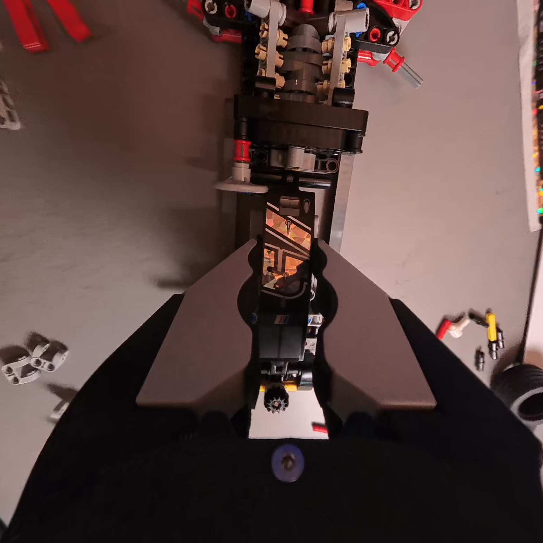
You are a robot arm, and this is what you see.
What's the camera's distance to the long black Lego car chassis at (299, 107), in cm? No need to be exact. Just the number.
11

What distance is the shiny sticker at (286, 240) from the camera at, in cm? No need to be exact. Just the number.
13

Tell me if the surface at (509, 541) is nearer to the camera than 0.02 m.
no

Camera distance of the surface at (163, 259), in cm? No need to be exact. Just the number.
18

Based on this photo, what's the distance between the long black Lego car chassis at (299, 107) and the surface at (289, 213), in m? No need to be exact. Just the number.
0.04

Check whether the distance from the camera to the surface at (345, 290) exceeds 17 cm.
no

